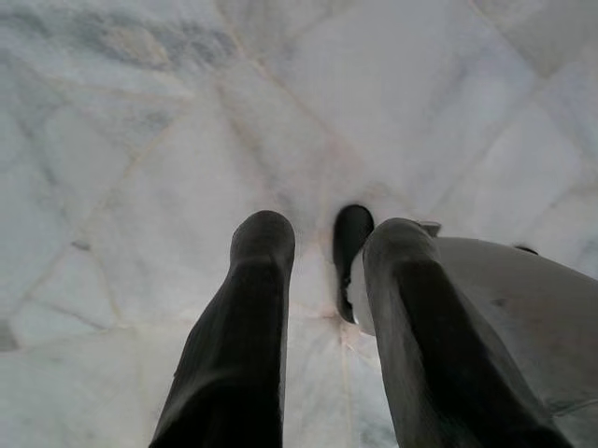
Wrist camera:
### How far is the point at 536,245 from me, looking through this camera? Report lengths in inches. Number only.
24.6

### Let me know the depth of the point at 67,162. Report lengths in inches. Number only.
24.6

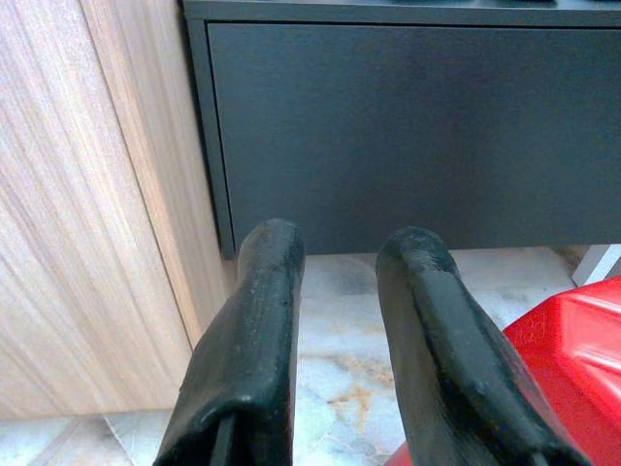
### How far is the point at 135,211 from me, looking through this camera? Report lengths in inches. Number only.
13.0

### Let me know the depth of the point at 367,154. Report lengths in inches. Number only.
20.0

